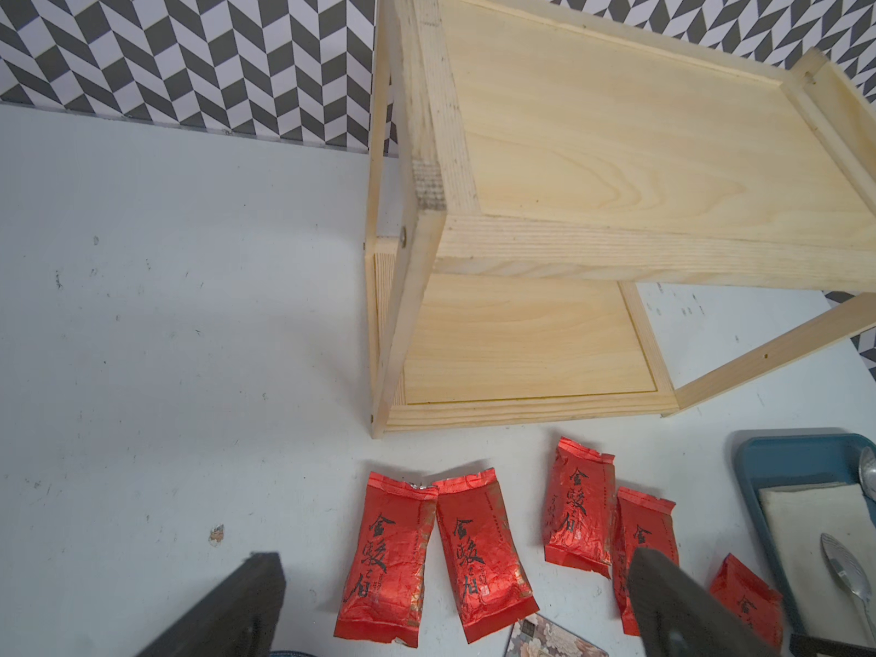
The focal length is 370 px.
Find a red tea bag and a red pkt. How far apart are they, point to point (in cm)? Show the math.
Red tea bag: pixel (489, 580), depth ~ 26.3 cm
Red pkt: pixel (379, 614), depth ~ 24.5 cm
Gap across the image ~ 7.6 cm
Depth gap = 26.3 - 24.5 = 1.8 cm
Total distance = sqrt(gap across the image**2 + depth gap**2) = sqrt(7.6**2 + 1.8**2) = 7.8 cm
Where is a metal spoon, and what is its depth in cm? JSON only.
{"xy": [846, 566], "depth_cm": 34.7}
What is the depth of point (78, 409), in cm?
26.7
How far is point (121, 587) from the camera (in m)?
0.233
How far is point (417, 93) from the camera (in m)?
0.127
